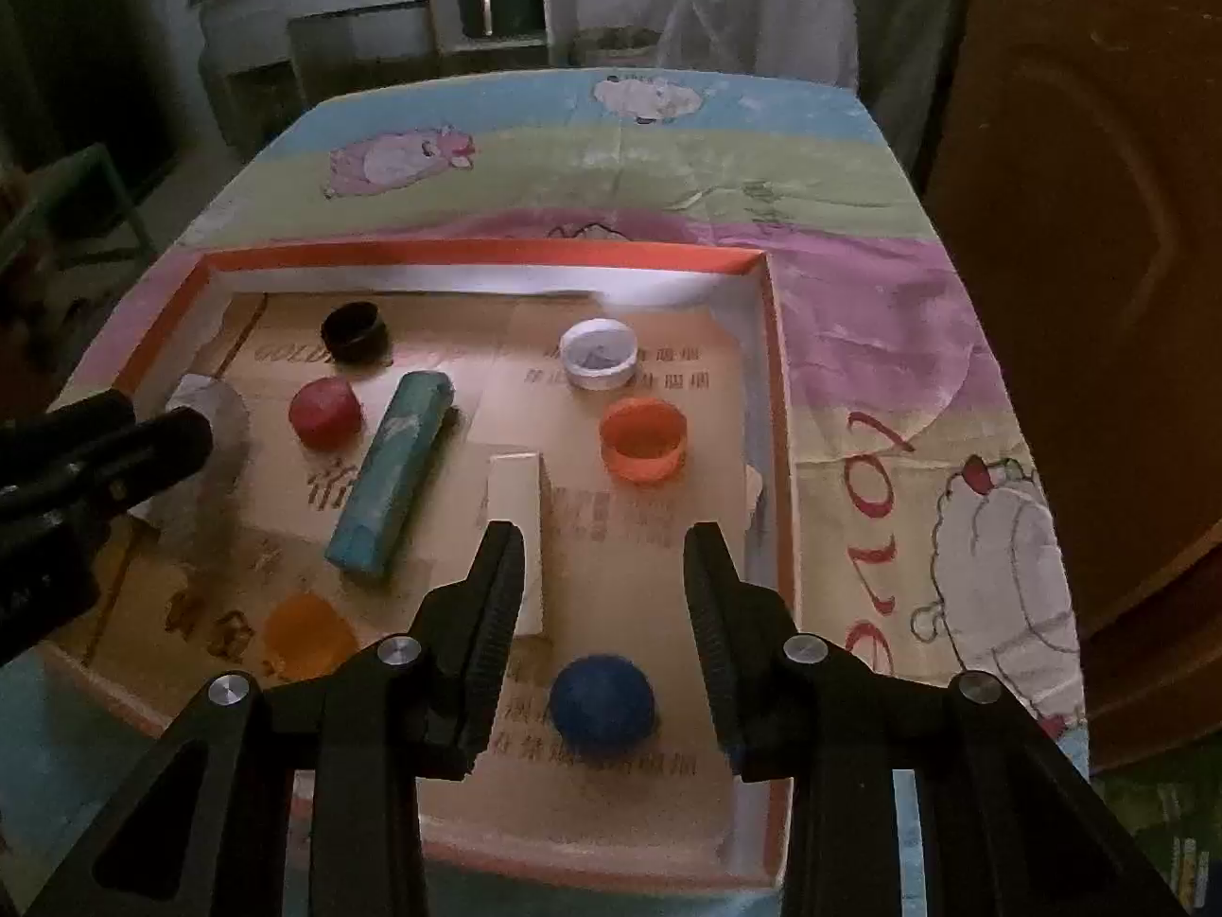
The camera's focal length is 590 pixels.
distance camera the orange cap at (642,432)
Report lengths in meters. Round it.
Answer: About 0.20 m.
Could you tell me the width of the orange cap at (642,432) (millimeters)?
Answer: About 29 mm.
